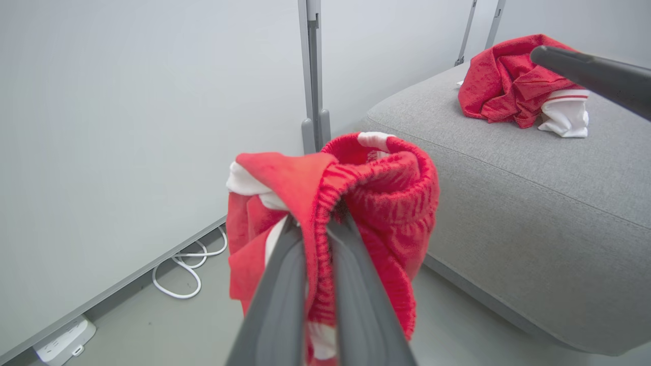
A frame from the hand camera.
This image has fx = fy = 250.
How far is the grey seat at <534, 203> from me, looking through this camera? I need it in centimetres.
Roughly 32.7 cm.
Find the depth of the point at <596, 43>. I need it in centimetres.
Roughly 95.7 cm.
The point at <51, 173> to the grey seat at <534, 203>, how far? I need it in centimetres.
Roughly 71.7 cm.
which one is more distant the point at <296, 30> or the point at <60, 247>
The point at <296, 30>.
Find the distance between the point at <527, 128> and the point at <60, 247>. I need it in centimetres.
Roughly 81.8 cm.
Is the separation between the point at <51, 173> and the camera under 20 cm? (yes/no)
No.
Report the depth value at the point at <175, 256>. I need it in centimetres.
Roughly 64.1 cm.
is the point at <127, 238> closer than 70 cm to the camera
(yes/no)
Yes.
